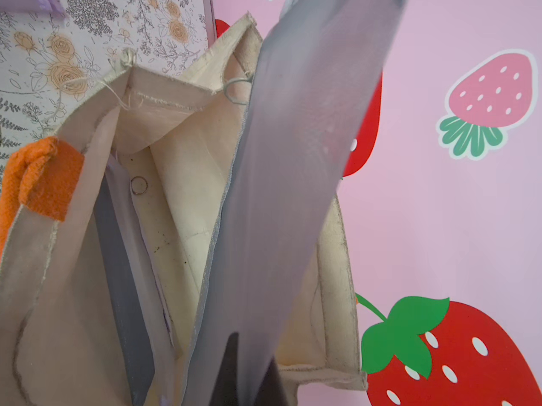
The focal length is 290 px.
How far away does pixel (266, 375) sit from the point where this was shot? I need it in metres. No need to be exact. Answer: It's 0.08 m away.
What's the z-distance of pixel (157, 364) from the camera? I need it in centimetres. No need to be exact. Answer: 29 cm from the camera.
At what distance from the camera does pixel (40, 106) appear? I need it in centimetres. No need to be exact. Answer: Somewhere near 31 cm.
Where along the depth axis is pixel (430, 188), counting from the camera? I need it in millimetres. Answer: The depth is 330 mm.
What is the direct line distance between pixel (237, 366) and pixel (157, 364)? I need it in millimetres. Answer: Roughly 257 mm.
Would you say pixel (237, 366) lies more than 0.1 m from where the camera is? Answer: No.
